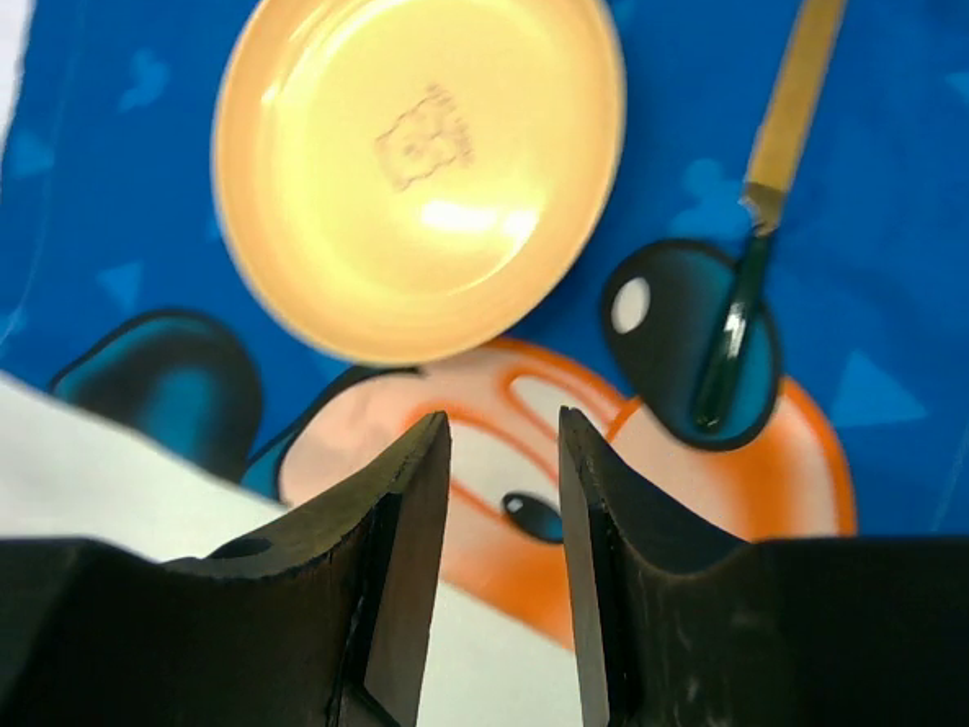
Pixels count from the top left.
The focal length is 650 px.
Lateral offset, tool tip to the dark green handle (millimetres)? Right: 83 millimeters.
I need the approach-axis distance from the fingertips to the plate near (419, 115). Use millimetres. 186 millimeters.
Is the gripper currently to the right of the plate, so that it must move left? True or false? True.
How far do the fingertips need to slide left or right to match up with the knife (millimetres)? Right: 103 millimeters.
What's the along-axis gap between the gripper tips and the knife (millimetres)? 134 millimeters.
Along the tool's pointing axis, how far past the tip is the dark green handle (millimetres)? 73 millimeters.
